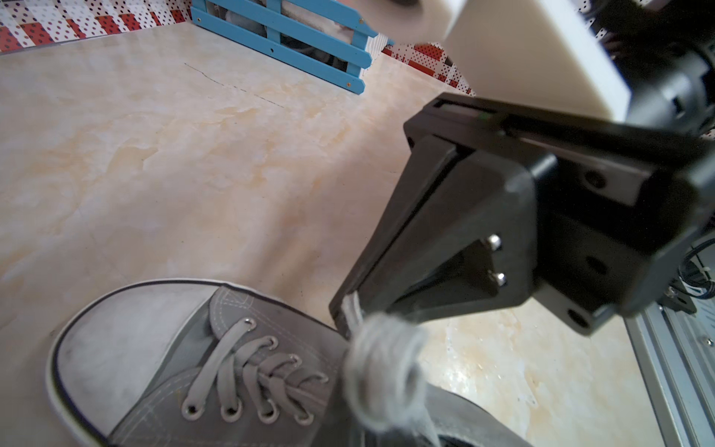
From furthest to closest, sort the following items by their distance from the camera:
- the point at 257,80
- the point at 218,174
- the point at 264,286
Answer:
the point at 257,80 → the point at 218,174 → the point at 264,286

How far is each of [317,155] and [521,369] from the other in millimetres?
277

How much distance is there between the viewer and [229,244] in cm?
20.4

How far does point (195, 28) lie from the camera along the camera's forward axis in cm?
40.7

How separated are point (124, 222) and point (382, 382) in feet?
0.74

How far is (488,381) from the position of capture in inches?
7.59

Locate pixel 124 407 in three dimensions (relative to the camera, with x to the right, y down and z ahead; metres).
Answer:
(-0.100, 0.074, 0.106)

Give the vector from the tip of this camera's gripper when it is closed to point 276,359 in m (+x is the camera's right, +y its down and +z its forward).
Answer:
(-0.041, 0.013, 0.027)

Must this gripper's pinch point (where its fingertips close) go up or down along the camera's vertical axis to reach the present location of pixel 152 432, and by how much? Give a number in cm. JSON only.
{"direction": "down", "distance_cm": 3.1}

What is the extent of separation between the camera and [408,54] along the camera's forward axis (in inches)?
24.05

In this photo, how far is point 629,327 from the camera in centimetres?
26.5

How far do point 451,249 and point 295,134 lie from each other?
0.28 metres

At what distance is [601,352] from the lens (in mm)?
235

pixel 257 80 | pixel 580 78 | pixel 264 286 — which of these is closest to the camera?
pixel 580 78

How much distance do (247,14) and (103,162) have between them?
300 millimetres

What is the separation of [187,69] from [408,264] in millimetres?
403

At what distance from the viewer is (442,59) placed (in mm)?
599

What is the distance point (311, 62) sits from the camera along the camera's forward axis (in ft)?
1.32

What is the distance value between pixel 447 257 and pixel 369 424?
0.05 meters

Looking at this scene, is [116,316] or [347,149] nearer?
[116,316]

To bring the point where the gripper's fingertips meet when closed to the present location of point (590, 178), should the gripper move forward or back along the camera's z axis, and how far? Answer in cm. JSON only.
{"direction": "back", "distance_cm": 2.3}

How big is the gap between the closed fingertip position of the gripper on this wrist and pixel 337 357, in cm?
4.7

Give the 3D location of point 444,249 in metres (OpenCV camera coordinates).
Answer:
(0.027, 0.009, 0.083)

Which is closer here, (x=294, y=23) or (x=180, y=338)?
(x=180, y=338)

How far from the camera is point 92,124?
23.9 cm

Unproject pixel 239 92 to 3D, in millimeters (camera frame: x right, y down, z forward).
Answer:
(-162, -159, 333)

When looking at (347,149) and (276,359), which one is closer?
(276,359)
